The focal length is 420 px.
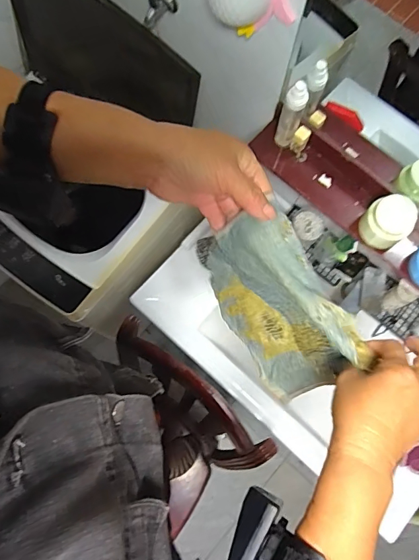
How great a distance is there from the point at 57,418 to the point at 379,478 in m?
0.240

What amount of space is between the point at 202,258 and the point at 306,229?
0.270 metres

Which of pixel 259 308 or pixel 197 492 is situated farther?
pixel 197 492

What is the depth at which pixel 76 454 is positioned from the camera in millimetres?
265

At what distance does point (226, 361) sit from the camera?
3.538 ft

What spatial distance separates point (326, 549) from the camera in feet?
0.989

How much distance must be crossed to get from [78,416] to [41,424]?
0.098 ft

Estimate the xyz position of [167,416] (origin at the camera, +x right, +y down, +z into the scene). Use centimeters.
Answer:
(-12.8, 41.6, 128.8)

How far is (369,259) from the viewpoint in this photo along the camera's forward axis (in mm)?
1010

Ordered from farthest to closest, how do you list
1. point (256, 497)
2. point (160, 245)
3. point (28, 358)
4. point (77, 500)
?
point (160, 245) > point (256, 497) > point (28, 358) > point (77, 500)

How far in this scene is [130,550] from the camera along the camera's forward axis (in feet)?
0.895

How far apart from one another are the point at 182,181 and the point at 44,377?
179 mm

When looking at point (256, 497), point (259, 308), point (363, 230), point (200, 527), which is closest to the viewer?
point (256, 497)

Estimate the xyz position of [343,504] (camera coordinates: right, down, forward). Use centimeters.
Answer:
(9.8, 16.5, 31.1)

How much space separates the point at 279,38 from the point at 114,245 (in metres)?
0.599

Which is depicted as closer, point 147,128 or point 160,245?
point 147,128

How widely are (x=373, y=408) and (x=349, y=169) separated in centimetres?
60.6

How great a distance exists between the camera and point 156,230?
1100 mm

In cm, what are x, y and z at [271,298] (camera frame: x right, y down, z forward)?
(6.7, 2.0, 45.5)

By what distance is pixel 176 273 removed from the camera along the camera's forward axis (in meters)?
1.083

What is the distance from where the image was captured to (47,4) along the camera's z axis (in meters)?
0.896

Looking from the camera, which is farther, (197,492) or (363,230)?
(197,492)

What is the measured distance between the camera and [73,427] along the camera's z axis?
27.5 cm
